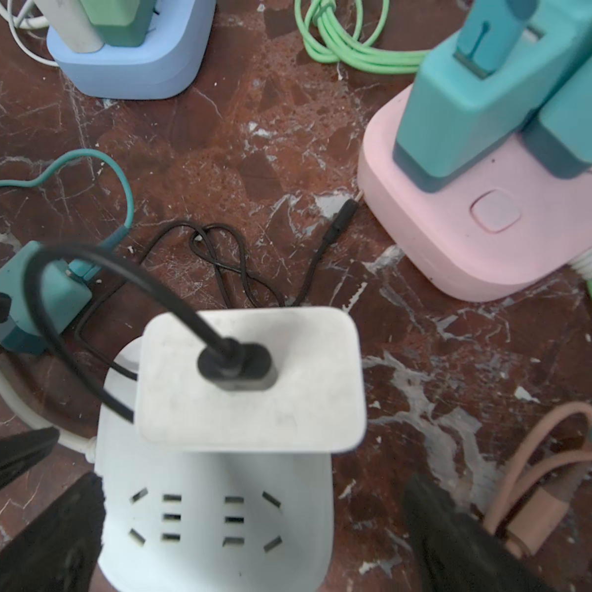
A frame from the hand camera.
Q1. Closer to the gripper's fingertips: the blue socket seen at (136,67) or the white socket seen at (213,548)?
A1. The white socket

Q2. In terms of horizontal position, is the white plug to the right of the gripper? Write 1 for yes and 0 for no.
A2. 1

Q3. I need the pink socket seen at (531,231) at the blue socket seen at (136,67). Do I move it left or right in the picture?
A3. Left

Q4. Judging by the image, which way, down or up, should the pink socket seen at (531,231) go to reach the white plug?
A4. Down

